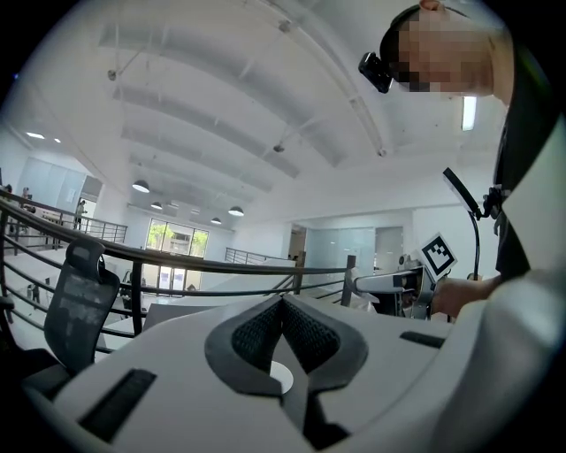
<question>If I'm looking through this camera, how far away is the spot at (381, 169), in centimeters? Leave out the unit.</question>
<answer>204.6</answer>
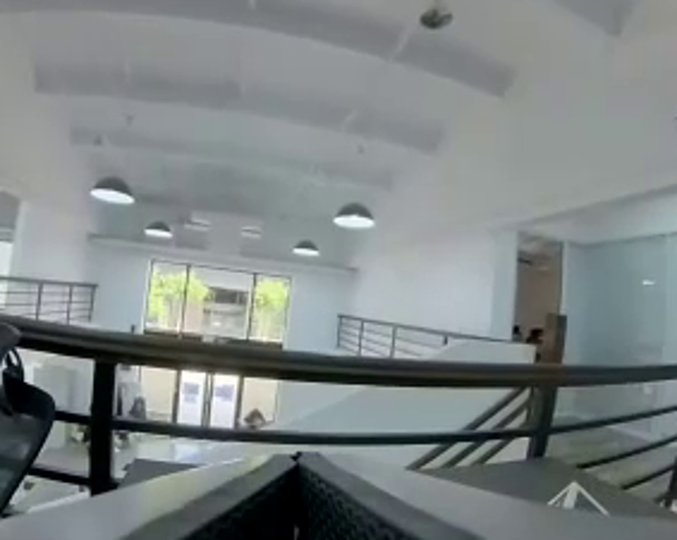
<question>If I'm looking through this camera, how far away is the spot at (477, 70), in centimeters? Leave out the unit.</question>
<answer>272.6</answer>
